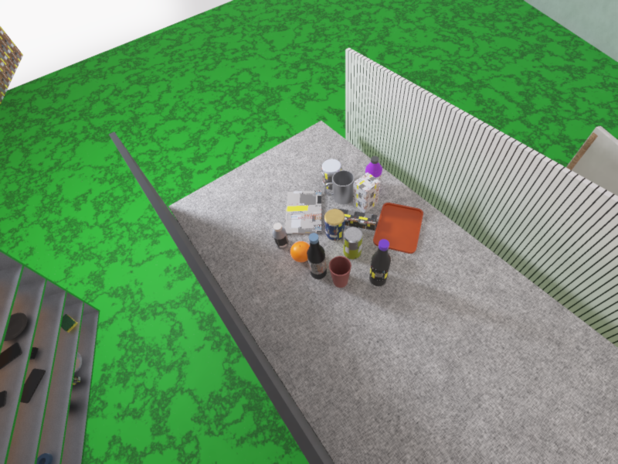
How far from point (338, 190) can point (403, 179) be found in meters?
0.53

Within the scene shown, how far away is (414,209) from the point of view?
4.338 feet

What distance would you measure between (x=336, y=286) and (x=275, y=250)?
27.8 centimetres

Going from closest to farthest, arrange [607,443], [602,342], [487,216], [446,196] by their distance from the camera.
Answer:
[607,443] < [602,342] < [487,216] < [446,196]

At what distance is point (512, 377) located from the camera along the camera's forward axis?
96.8cm

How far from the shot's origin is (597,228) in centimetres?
101.9

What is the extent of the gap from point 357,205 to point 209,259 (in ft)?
2.03

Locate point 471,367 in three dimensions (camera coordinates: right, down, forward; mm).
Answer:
(481, 401, 992)

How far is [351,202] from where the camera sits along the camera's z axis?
1.38m

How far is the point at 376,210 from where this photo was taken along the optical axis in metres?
1.35

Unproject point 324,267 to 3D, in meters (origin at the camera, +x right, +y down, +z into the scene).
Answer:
(0.054, 0.121, 1.151)

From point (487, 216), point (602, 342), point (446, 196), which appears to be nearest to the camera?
point (602, 342)

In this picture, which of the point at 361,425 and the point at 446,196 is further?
the point at 446,196

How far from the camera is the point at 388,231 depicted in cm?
128.1

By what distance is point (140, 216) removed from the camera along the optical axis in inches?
103.58

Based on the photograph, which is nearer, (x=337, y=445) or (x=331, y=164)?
(x=337, y=445)

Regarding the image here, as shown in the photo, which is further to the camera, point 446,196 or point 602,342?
point 446,196

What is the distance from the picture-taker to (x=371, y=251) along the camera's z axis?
1.24 metres

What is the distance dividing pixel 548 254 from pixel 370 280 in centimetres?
66.4

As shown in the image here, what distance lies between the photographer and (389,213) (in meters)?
1.33

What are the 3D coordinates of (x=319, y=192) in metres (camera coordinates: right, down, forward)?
(0.044, -0.164, 1.408)

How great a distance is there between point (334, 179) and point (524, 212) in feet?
2.30

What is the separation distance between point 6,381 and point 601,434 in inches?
87.55
